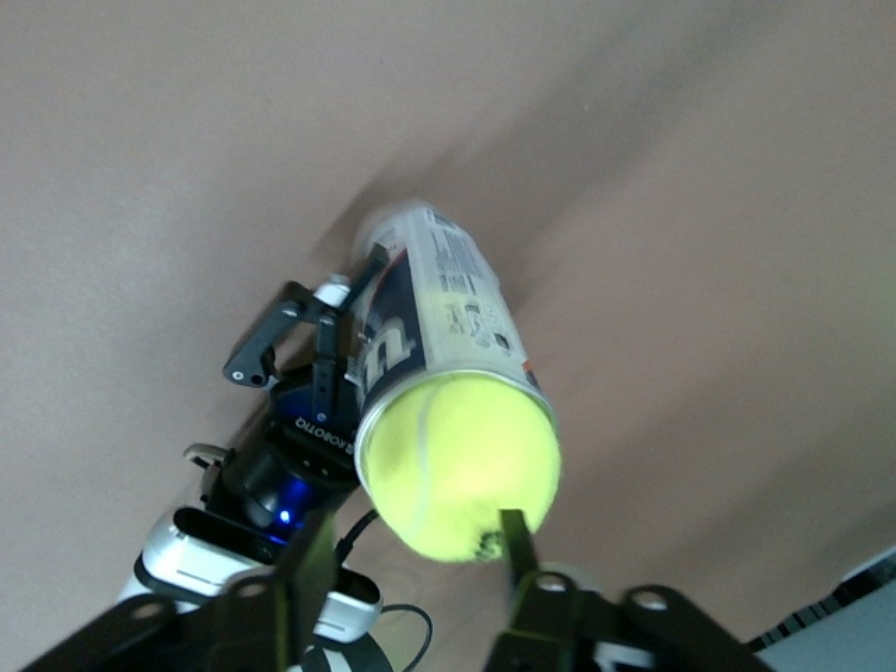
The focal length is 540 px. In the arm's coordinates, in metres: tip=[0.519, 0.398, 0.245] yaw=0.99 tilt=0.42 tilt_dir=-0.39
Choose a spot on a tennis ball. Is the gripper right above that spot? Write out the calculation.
Tennis ball: pixel (459, 471)
Going straight down, the gripper lands at: (413, 498)
Gap right in the image ≈ 0.016 m
Gap up in the image ≈ 0.009 m
Image right, in the arm's axes = (cos(yaw), sin(yaw)) = (cos(0.99), sin(0.99)) = (0.549, 0.836)
Image up, in the arm's axes = (-sin(yaw), cos(yaw)) = (-0.836, 0.549)
Move = gap right * image right + gap up * image up = 0.016 * (0.549, 0.836) + 0.009 * (-0.836, 0.549) = (0.001, 0.018) m
Goal = tip + move = (0.519, 0.398) + (0.001, 0.018) = (0.520, 0.416) m
Distance to move = sqrt(0.001^2 + 0.018^2) = 0.018 m
Lined up (within 0.02 m)? 0.018 < 0.02, so yes
